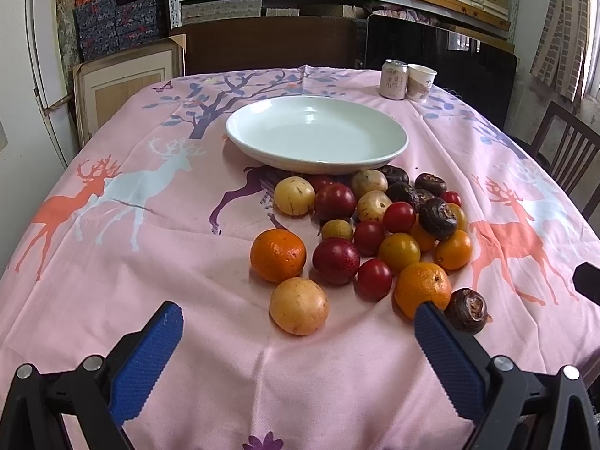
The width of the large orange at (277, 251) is 43 mm.
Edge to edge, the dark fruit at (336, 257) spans 36 mm.
